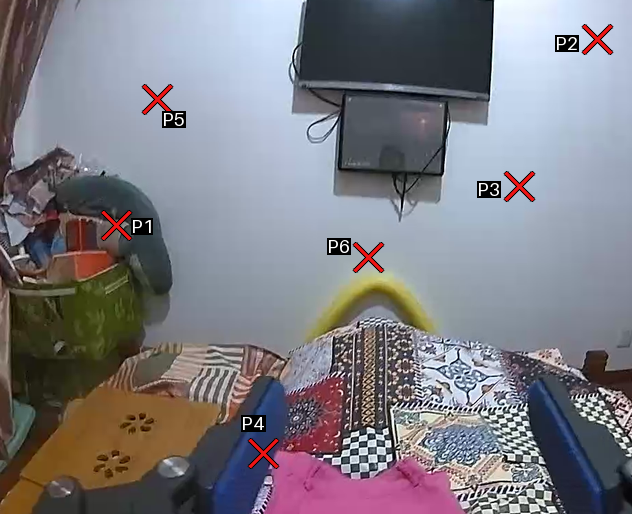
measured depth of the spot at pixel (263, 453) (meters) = 0.11
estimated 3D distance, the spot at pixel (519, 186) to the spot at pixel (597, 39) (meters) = 0.80
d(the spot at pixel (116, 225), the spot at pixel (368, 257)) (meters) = 1.03
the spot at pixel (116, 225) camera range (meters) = 1.54
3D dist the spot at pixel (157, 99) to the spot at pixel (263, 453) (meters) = 1.81
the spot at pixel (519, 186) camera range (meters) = 1.56
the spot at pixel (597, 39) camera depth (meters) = 1.37
